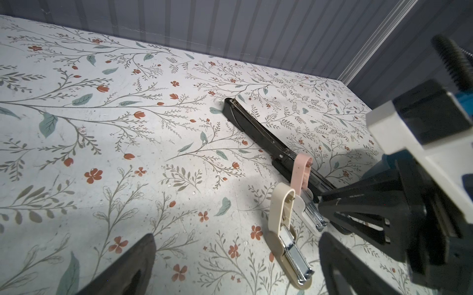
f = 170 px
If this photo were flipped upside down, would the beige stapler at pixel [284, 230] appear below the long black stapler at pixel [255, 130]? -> no
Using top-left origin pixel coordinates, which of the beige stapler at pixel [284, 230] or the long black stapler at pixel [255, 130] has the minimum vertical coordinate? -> the long black stapler
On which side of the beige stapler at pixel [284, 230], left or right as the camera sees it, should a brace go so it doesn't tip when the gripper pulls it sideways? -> left
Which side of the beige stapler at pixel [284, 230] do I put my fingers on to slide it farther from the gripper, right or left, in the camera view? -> left
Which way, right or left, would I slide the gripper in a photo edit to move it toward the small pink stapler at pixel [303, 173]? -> right
